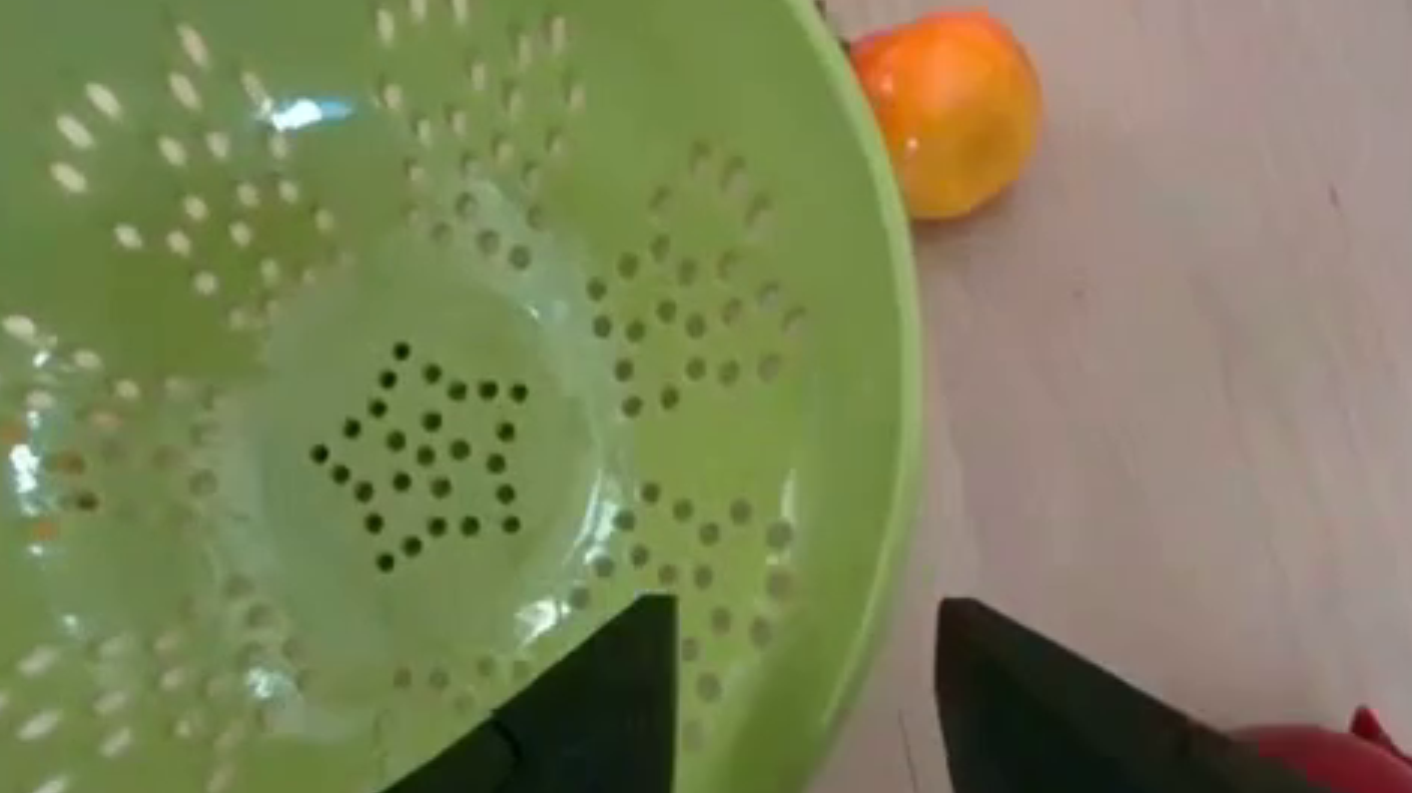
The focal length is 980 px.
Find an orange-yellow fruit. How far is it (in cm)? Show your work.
Location: (947, 73)
Edge pixels: (925, 18), (992, 195)
Size in pixels = √((992 − 925)² + (195 − 18)²) = 189 px
Physical size ≈ 2.9 cm
Distance = focal length × physical size / size in pixels = 980 × 2.9 / 189 = 15.0 cm
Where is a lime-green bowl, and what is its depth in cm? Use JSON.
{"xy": [346, 334], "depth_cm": 16.1}
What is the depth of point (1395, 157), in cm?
16.6
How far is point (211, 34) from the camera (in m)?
0.132
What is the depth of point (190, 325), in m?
0.154
